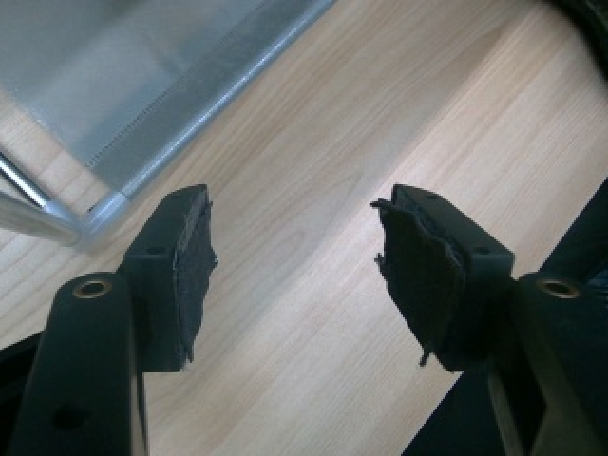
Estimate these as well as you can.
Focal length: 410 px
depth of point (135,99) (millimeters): 212
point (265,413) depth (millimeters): 218
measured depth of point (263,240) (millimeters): 225
